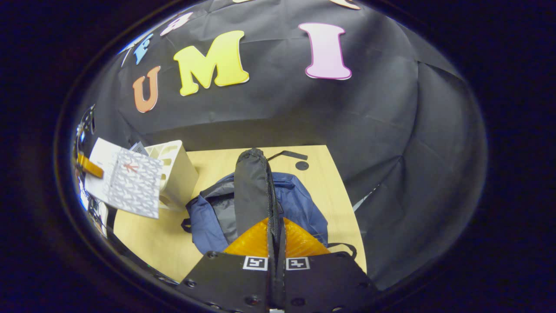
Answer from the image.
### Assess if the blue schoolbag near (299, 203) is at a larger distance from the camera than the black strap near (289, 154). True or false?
False.

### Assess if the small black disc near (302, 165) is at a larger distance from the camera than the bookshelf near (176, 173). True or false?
True.

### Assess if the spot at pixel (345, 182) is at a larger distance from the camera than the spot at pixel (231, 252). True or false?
True.

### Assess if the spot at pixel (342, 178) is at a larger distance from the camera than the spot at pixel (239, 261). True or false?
True.

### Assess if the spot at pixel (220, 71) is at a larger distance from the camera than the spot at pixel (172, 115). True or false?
False.

